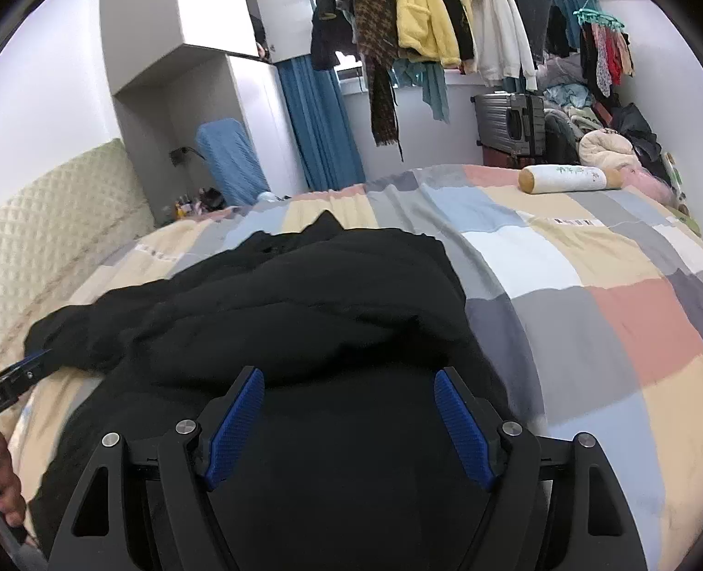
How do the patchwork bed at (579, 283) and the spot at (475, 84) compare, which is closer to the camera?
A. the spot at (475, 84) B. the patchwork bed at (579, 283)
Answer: B
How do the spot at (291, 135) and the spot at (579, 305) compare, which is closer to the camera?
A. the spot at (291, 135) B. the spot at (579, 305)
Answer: B
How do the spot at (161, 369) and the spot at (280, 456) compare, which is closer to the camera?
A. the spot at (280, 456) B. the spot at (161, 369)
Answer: A
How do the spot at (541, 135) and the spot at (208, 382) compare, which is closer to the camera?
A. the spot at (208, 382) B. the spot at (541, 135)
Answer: A
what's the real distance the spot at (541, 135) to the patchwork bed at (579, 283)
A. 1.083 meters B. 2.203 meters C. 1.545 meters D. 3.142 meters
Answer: C
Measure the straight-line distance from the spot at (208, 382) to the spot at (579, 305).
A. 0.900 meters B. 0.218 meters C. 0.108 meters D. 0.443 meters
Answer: D
